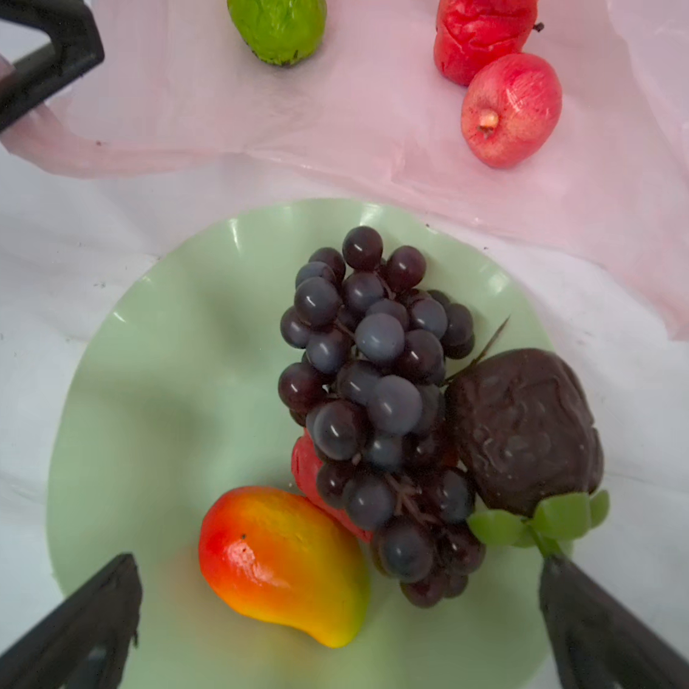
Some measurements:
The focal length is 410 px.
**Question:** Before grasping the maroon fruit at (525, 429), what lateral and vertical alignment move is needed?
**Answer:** Right by 6.5 cm, then up by 0.3 cm

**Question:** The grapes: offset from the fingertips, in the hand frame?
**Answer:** Right by 1.6 cm, then up by 1.5 cm, then forward by 5.0 cm

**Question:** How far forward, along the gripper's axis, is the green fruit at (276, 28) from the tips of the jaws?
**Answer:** Around 30.0 cm

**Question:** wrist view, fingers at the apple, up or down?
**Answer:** Up

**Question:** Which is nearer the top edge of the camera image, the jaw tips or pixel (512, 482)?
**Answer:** Pixel (512, 482)

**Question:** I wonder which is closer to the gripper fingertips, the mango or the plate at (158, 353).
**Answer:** The mango

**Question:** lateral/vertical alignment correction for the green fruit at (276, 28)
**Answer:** Left by 3.8 cm, then up by 14.7 cm

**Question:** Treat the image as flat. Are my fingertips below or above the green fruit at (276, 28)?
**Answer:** Below

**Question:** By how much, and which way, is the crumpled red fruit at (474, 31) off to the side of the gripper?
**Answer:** Right by 9.7 cm

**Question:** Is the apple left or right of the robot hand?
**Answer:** Right

